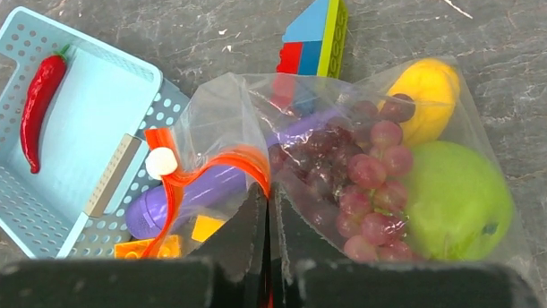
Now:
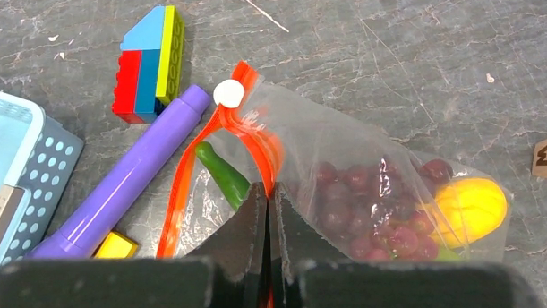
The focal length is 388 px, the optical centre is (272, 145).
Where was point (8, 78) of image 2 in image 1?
[184, 69]
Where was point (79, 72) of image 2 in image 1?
[242, 64]
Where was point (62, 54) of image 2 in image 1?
[229, 46]
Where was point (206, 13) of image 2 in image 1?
[373, 1]
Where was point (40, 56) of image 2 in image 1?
[211, 49]
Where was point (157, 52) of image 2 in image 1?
[318, 44]
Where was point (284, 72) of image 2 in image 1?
[462, 66]
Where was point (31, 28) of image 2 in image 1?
[205, 23]
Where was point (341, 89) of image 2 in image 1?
[541, 89]
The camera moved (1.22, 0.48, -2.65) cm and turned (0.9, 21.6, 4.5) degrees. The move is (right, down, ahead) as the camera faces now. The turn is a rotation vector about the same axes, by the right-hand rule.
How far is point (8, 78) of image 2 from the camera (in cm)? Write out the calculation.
Same point in image 1: (184, 69)
Lens distortion: small
Without the rotation = (184, 69) rotated by (-0.9, -21.6, -4.5) degrees = (0, 77)
Shift in x = 0 - 8 = -8 px, too small to triangulate
Estimated depth ≈ 40.7 cm
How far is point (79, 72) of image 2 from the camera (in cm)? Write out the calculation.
Same point in image 1: (242, 64)
Lens distortion: small
Without the rotation = (242, 64) rotated by (-0.9, -21.6, -4.5) degrees = (76, 71)
Shift in x = 76 - 79 = -3 px, too small to triangulate
Estimated depth ≈ 40.2 cm
